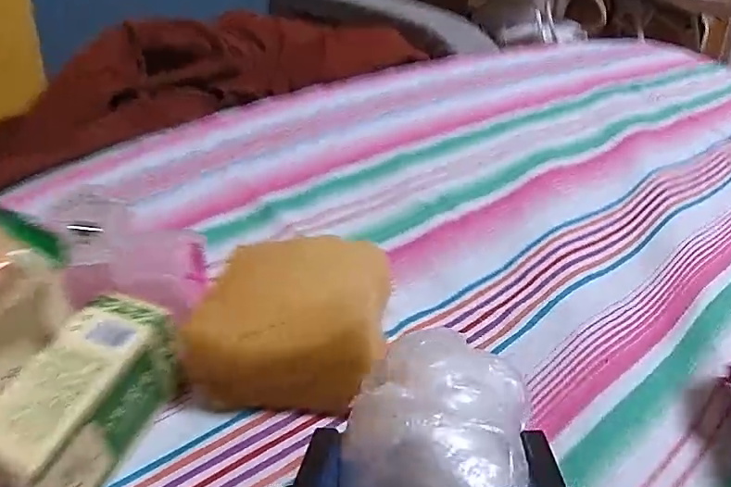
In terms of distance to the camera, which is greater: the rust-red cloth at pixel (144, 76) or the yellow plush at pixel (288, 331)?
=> The rust-red cloth
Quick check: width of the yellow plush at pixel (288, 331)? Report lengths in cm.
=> 5.9 centimetres
